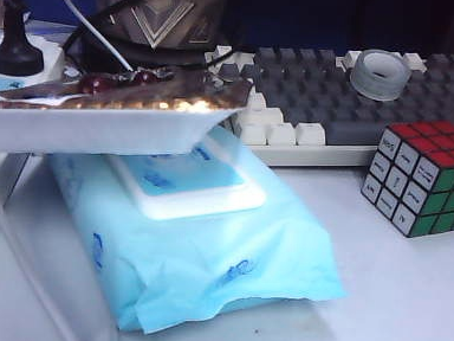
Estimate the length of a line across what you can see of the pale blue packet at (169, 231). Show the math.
Physical span ≈ 11.7 cm
Edges: (85, 247), (306, 206)
Apparent span = √((306 − 85)² + (247 − 206)²) = 225 px
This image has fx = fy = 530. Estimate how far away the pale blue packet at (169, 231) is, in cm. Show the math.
Distance from the camera = focal length × physical span / apparent span = 530 × 11.7 / 225 = 27.6 cm
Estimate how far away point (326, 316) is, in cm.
29.0
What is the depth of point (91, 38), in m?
0.489
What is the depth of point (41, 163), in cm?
37.0
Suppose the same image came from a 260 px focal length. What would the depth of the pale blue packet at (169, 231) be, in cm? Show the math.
Distance from the camera = focal length × physical span / apparent span = 260 × 11.7 / 225 = 13.5 cm
